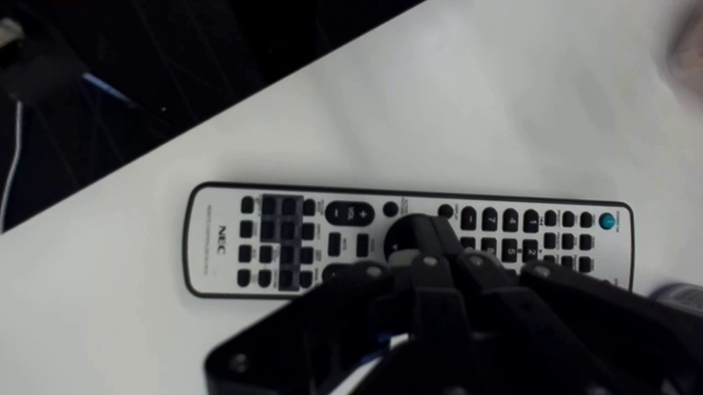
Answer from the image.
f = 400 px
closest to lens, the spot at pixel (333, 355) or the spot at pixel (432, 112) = spot at pixel (333, 355)
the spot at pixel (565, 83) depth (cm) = 22
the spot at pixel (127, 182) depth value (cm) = 19
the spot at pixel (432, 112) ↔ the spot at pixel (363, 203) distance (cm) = 7
